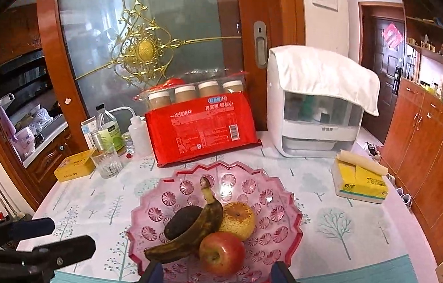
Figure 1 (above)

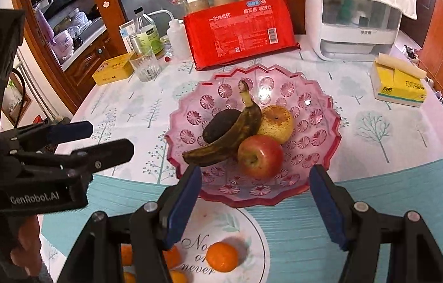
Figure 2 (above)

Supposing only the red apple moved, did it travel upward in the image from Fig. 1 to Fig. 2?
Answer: yes
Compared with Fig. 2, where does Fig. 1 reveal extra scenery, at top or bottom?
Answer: top
